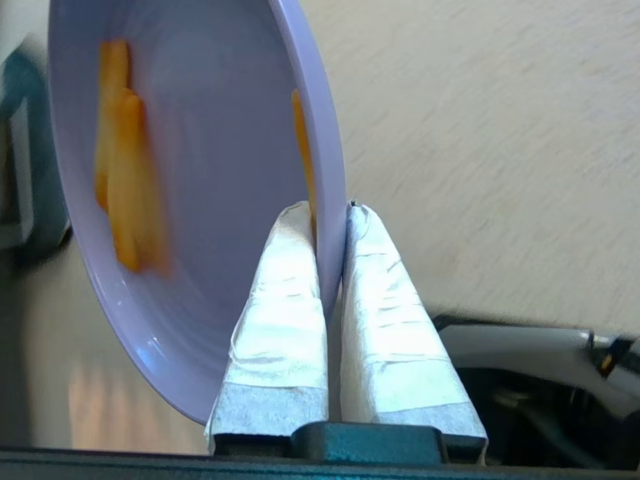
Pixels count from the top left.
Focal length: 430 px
distance the plate at pixel 202,199 and point 481,171
No need to be exact. Tell me briefly.

18 centimeters

Depth estimate for the plate at pixel 202,199, please. No need to be exact. Tell me briefly.

Estimated at 18 centimeters.

Which of point 266,207 and point 413,161 is at the greater distance from the camera? Tell me briefly.

Point 413,161 is further.

